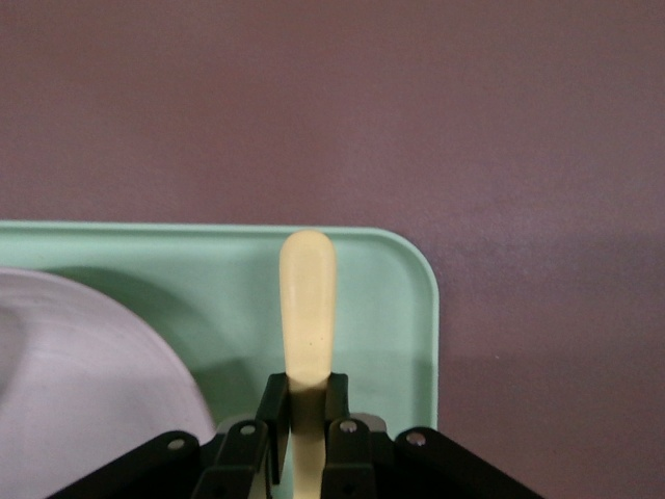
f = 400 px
How far is the point at <102, 257> away from the point at <232, 323> in cm? Answer: 7.2cm
What's the z-distance of the point at <102, 257> from the camera in cm? Answer: 19.6cm
How far is the point at <348, 246> to the point at <149, 396> in cm? Answer: 12.1cm
Could you tell me how far apart the point at <99, 398> and the point at <261, 197> really are in cm? Answer: 12.5cm
Can you tell if the point at <348, 246> is more than 30cm away from the camera? Reply YES or NO. Answer: NO
Please report the distance between the lens and the point at <149, 396>. [cm] Answer: 19.3cm
What's the distance from my viewpoint to the point at <99, 398> in cm? Answer: 19.2cm
